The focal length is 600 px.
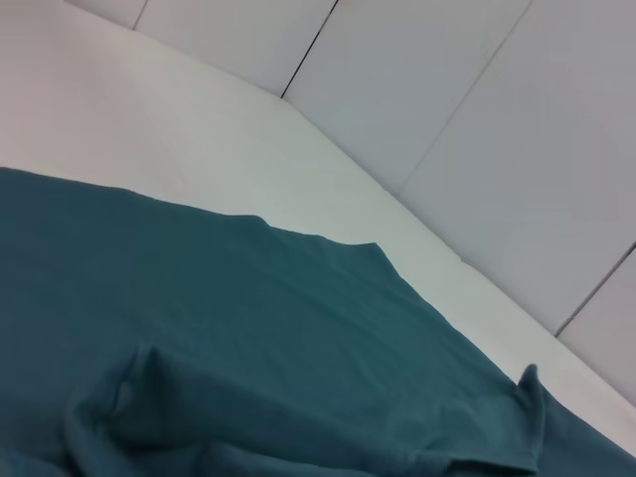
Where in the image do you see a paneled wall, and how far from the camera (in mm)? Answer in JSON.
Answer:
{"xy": [477, 119], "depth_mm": 1075}

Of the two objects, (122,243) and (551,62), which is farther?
(551,62)

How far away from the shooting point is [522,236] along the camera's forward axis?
3.272 feet

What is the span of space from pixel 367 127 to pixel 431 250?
1.221 ft

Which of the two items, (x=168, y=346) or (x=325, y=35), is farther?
(x=325, y=35)

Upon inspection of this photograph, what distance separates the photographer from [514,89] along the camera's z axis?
1.038 metres

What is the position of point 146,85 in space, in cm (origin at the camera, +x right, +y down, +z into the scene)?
(-22.4, -21.3, 82.7)

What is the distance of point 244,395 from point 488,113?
843mm

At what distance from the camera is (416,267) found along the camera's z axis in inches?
32.41

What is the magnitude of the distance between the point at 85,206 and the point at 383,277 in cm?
34.4

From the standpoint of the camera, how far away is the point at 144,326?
363 mm

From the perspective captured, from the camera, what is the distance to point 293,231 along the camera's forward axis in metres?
0.667

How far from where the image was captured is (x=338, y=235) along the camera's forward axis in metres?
0.744

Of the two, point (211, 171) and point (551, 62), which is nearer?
point (211, 171)

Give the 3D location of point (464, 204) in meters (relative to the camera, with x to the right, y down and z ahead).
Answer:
(0.269, -0.068, 1.069)

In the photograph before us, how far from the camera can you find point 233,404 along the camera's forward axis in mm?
348

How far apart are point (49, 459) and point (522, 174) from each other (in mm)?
905

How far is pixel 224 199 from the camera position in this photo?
2.059ft
